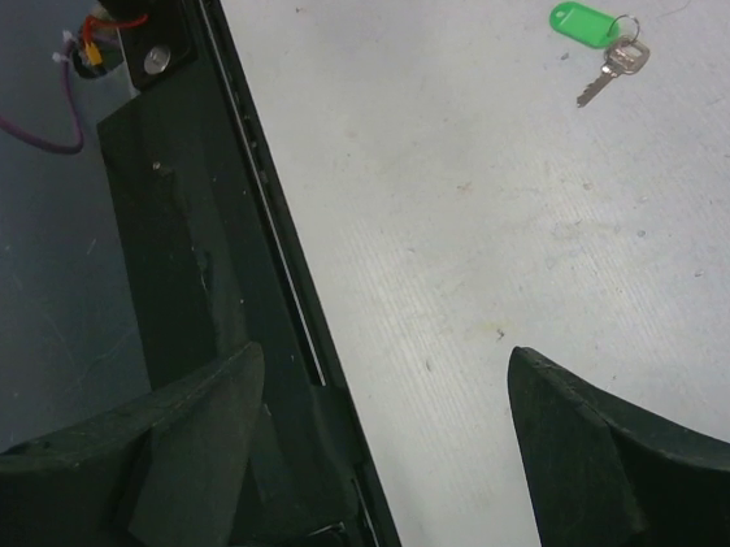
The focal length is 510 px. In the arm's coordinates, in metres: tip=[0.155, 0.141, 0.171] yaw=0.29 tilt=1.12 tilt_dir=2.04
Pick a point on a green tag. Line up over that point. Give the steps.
Green tag: at (589, 26)
Where the gripper would land: (488, 386)
Error right in the picture ≈ 0.076 m
Error up in the picture ≈ 0.232 m
Picture right, in the arm's axes = (cos(yaw), sin(yaw)) = (cos(0.29), sin(0.29)) = (0.958, 0.286)
Picture up, in the arm's axes = (-sin(yaw), cos(yaw)) = (-0.286, 0.958)
Move = error right × picture right + error up × picture up = 0.076 × (0.958, 0.286) + 0.232 × (-0.286, 0.958) = (0.006, 0.244) m
New position = tip + move = (0.155, 0.141) + (0.006, 0.244) = (0.161, 0.385) m
Distance to move = √(0.006² + 0.244²) = 0.244 m
Lined up before moving (within 0.02 m)? 0.244 ≥ 0.02, so no
